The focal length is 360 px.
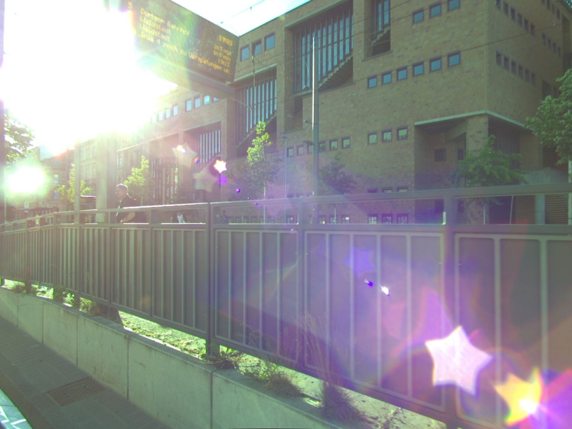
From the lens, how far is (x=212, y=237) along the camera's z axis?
70.9 ft

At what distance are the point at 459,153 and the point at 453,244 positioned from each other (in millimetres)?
18844

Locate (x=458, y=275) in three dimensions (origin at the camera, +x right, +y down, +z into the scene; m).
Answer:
(4.39, 1.50, 9.29)

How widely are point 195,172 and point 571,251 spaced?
133ft

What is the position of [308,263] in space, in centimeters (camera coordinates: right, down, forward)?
(75, 161, 1203)

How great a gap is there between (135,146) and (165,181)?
1062 centimetres

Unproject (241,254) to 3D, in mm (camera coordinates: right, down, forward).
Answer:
(-1971, 1708, 15482)

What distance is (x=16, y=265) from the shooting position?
5020 mm

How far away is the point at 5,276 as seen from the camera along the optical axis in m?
5.28

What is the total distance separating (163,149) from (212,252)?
124 feet

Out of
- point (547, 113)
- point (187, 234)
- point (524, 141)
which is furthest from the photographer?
point (524, 141)

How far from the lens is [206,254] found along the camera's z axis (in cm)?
1538

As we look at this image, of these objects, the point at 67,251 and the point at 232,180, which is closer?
the point at 67,251

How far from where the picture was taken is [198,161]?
4915 cm

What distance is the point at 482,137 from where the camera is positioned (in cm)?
2405

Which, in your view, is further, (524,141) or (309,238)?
(524,141)

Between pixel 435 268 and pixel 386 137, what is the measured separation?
69.2ft

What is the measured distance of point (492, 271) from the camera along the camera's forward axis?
387 inches

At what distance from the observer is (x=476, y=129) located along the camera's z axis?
24.2m

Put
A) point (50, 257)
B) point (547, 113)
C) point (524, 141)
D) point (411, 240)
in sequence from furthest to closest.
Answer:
point (524, 141), point (411, 240), point (547, 113), point (50, 257)

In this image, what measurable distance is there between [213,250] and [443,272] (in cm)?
1081

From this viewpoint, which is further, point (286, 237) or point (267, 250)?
point (286, 237)

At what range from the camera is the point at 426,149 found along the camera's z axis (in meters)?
28.5
